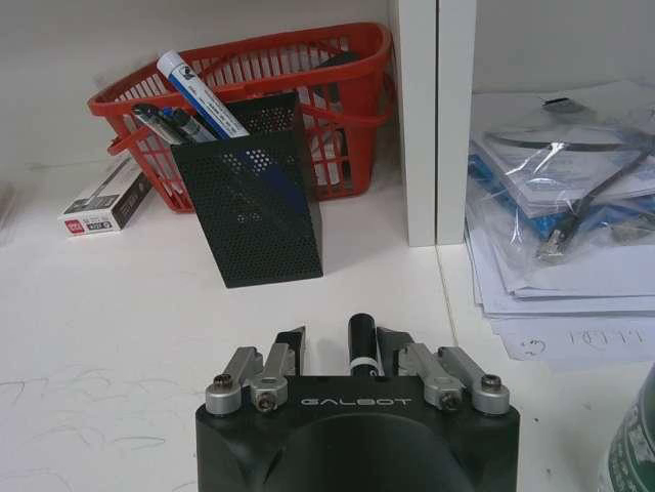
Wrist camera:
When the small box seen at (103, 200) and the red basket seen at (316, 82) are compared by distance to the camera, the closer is the red basket.
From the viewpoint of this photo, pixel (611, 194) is 24.9 cm away.
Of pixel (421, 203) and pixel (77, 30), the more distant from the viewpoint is pixel (77, 30).
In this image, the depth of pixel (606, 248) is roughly 24.0 cm.
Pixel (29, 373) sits 25.6 cm from the camera.
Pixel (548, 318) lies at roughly 22.0 cm from the camera.
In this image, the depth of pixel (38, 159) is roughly 55.3 cm.
